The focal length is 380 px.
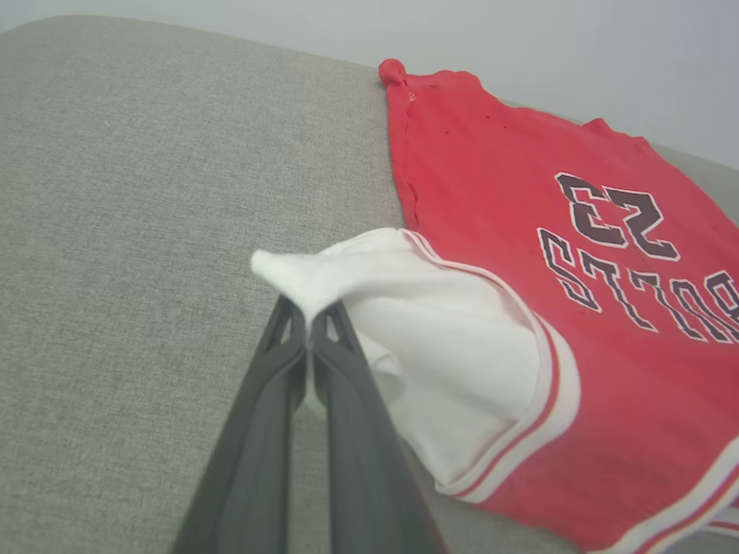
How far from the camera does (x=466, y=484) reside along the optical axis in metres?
0.143

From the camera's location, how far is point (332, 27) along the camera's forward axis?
0.570 meters

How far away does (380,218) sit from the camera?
0.246 meters

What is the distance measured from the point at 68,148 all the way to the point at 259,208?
13.3 centimetres

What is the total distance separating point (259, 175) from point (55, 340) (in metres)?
0.148

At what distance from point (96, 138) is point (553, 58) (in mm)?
664

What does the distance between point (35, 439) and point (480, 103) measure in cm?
42.7

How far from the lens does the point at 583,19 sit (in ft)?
1.881

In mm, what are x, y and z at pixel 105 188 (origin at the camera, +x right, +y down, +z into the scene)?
(-156, -52, 204)

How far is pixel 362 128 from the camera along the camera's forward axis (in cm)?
31.4

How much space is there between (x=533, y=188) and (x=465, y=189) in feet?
0.223

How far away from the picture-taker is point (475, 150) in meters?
0.331

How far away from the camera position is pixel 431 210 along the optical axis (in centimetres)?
26.1

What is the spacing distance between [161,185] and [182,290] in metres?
0.079

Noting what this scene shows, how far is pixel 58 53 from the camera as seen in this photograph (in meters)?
0.295

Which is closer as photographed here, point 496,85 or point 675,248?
point 675,248

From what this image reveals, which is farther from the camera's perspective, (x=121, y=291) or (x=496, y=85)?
(x=496, y=85)

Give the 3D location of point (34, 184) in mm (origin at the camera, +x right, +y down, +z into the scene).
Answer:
(-195, -54, 194)

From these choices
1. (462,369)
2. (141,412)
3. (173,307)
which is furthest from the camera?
(173,307)

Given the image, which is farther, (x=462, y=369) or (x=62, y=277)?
(x=62, y=277)

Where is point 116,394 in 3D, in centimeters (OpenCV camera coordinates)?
(-10.8, 5.1, 15.0)

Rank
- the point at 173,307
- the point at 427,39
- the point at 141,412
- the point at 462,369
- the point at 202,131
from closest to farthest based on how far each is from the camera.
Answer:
1. the point at 462,369
2. the point at 141,412
3. the point at 173,307
4. the point at 202,131
5. the point at 427,39

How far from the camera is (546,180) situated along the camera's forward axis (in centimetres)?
33.1
